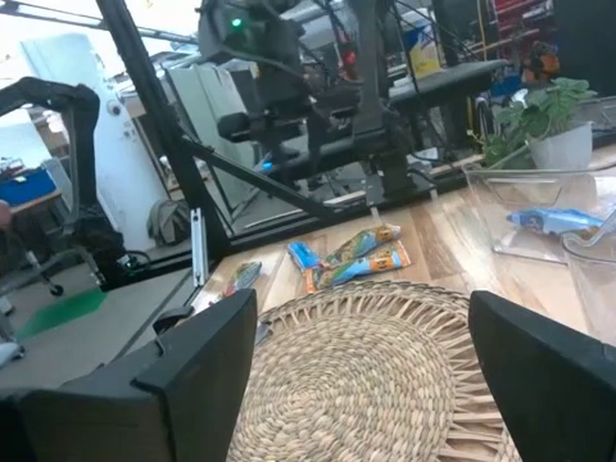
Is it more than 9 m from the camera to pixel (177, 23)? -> no
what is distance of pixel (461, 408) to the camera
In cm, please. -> It's 29.1 cm away.
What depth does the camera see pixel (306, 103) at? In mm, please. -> Somewhere near 541 mm.
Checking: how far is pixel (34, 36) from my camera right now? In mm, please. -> Maybe 3861 mm.
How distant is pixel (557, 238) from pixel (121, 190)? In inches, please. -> It's about 162.3 in.
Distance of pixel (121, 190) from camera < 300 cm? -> no
